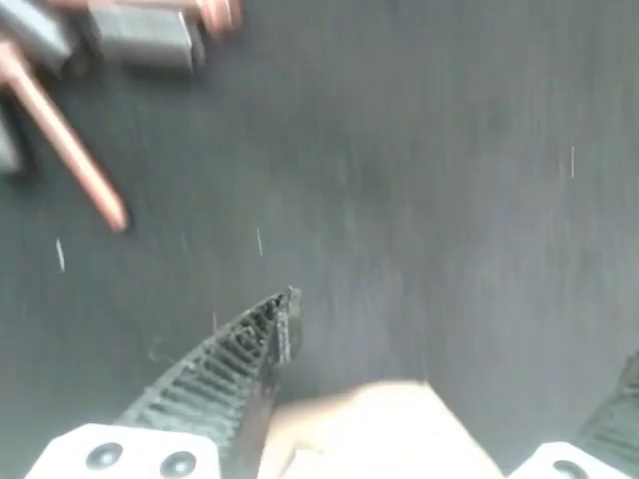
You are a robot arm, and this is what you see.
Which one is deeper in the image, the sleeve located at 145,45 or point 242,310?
point 242,310

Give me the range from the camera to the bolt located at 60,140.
0.183 m

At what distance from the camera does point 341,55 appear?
0.173 m

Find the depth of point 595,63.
0.169 m

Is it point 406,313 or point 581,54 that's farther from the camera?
point 406,313

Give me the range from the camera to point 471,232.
0.189 m

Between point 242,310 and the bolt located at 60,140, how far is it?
0.102 m

